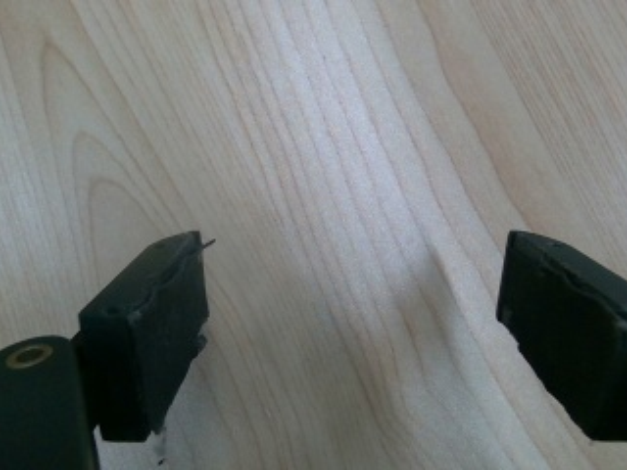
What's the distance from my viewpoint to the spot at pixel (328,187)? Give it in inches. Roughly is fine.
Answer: 5 in.
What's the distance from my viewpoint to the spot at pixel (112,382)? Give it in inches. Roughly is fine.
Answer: 3 in.
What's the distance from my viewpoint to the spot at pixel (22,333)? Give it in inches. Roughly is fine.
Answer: 5 in.
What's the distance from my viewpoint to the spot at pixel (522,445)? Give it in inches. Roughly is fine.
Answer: 5 in.
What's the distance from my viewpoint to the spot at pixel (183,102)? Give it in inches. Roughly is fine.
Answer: 5 in.
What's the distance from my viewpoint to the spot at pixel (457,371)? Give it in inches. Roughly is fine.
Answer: 5 in.
